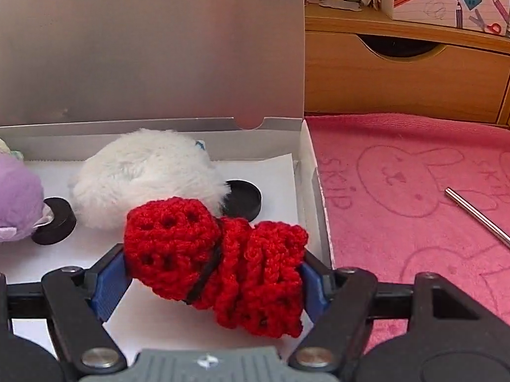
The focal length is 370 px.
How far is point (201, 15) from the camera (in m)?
0.24
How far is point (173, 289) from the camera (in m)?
0.12
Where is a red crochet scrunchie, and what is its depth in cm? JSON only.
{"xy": [200, 260], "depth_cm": 12.2}
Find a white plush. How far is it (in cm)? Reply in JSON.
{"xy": [143, 167], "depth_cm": 20.0}
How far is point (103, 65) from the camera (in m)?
0.27
